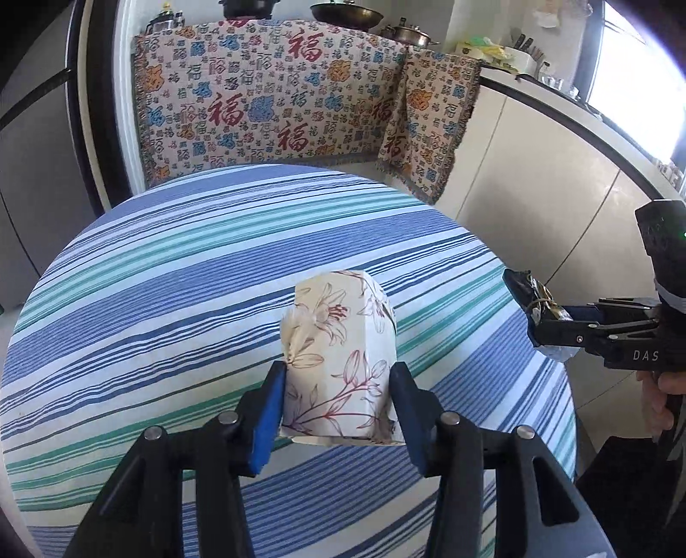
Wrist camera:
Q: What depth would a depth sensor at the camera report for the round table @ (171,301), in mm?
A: 202 millimeters
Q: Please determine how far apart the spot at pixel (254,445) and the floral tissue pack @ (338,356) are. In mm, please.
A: 51 millimeters
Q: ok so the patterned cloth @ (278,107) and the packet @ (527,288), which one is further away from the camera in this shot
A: the patterned cloth
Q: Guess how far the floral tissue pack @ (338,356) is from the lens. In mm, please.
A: 106 millimeters
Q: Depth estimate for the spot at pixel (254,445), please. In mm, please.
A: 66 millimeters
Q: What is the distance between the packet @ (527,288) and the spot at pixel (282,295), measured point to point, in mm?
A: 217 millimeters
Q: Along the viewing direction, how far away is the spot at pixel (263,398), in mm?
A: 87 millimeters
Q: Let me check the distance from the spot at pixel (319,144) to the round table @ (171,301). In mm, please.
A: 889 millimeters
